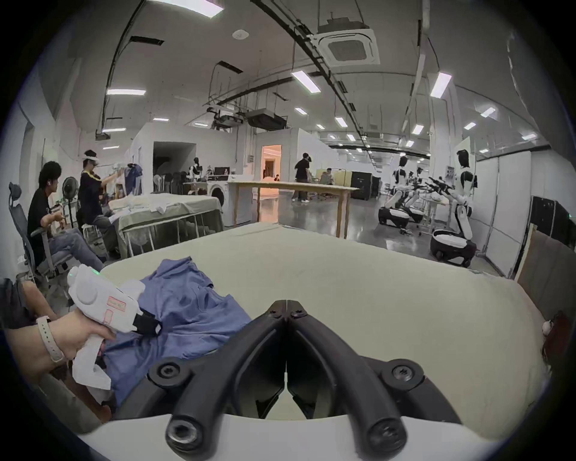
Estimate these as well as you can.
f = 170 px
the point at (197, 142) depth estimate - 5984 millimeters.
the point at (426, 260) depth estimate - 734 millimeters.
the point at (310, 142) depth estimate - 7158 millimeters.
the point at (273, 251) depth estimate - 803 millimeters.
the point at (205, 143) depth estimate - 6291 millimeters.
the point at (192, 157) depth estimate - 6170 millimeters.
